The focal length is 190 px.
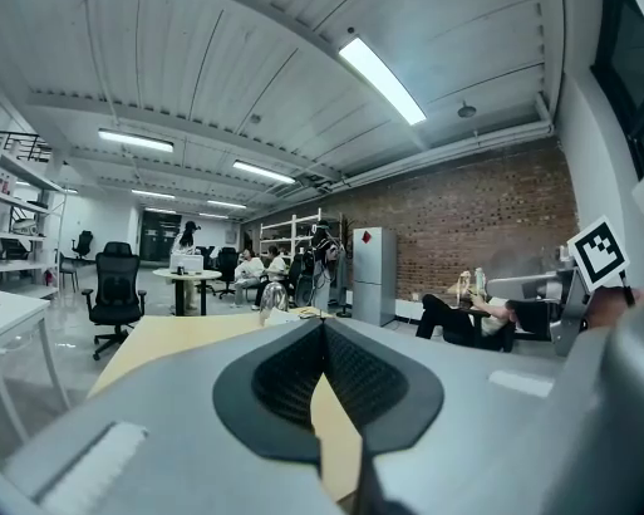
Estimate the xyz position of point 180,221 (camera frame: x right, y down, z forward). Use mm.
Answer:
(-4184, -944, 4747)

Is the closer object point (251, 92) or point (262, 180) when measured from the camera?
point (251, 92)

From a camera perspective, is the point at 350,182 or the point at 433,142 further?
the point at 350,182

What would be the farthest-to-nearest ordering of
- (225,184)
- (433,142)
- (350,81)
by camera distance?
(225,184) > (433,142) > (350,81)

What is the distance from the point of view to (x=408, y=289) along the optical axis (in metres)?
2.941

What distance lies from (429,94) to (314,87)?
1286 mm

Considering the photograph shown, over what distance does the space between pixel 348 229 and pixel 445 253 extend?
1.924m

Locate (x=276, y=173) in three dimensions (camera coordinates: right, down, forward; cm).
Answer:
(-80.0, -145.6, 306.5)

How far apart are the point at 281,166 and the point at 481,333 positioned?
3.836 meters

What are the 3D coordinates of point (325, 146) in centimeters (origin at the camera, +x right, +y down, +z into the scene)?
(6.4, -177.6, 271.6)

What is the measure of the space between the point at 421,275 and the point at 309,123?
2.772m

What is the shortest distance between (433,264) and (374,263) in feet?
2.986

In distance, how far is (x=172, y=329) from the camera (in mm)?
690

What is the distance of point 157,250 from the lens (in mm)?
4400

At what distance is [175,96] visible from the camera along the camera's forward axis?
1384 millimetres

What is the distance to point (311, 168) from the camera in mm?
3225

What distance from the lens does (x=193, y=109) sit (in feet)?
5.524

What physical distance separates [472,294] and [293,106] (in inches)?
104.96

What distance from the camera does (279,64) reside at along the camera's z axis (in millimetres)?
1213

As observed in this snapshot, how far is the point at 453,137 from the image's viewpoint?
2.150m

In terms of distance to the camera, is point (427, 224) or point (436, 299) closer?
point (436, 299)

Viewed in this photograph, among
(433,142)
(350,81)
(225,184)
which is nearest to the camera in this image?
(350,81)

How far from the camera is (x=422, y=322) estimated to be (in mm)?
1745
